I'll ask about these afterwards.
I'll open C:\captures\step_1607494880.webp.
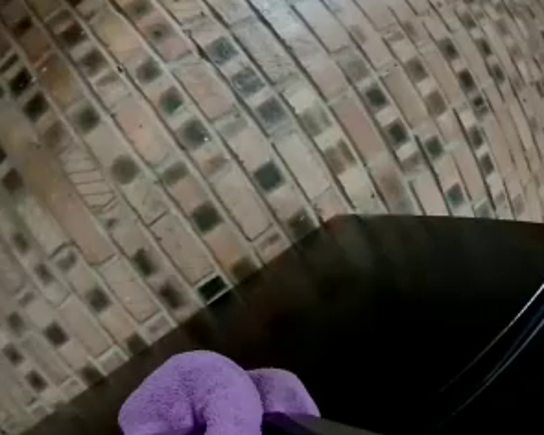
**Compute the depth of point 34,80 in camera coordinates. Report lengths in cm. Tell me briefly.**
Close to 38.1 centimetres.

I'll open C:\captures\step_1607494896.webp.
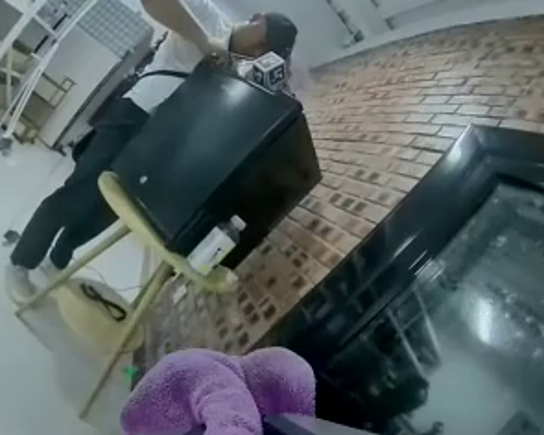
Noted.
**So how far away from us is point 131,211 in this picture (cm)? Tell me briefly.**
70.3 centimetres.

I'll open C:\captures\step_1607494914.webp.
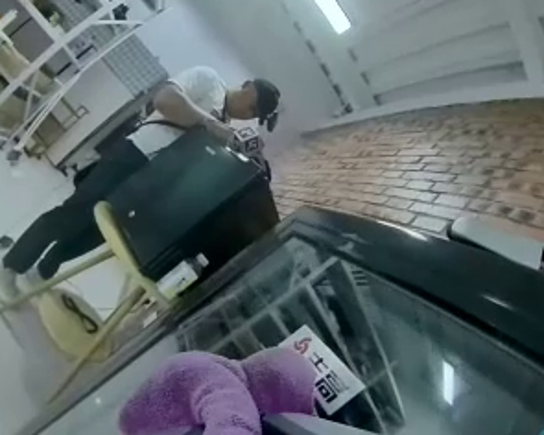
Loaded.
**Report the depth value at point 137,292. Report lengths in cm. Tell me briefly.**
It's 88.5 centimetres away.

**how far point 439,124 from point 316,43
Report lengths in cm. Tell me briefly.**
About 174.4 centimetres.

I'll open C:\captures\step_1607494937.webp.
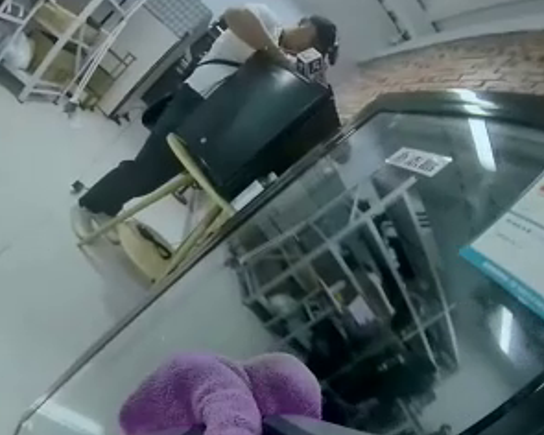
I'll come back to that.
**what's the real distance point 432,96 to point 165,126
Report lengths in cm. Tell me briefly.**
That's roughly 114.4 centimetres.

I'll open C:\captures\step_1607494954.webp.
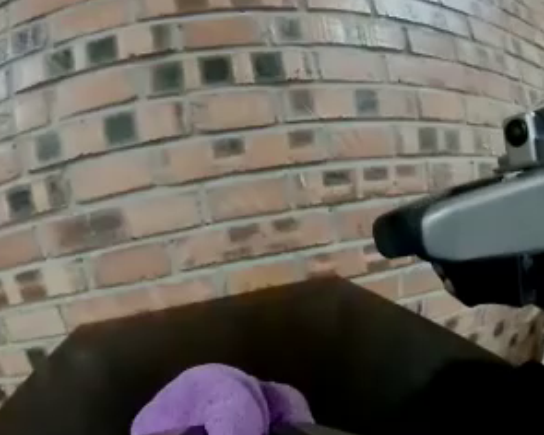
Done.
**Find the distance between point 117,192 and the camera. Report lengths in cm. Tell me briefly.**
It's roughly 34.5 centimetres from the lens.

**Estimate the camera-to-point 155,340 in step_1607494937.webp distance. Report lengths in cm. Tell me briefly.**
I'd estimate 32.6 centimetres.

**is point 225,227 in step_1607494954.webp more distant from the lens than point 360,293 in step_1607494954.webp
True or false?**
true

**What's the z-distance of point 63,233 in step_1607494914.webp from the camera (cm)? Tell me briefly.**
Close to 104.8 centimetres.

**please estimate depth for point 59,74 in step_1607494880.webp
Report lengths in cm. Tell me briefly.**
It's 39.2 centimetres away.

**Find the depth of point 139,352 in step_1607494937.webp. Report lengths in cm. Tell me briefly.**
That's 33.1 centimetres.

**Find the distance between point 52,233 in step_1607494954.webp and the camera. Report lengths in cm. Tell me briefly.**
It's about 32.1 centimetres away.

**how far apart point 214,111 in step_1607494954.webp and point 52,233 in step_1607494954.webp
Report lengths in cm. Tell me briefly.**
I get 28.4 centimetres.

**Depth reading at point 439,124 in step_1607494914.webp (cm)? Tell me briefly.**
It's 137.1 centimetres away.

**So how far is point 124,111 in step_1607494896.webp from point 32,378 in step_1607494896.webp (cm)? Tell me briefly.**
Around 102.6 centimetres, point to point.

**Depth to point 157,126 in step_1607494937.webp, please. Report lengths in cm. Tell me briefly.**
Point 157,126 in step_1607494937.webp sits about 120.1 centimetres away.

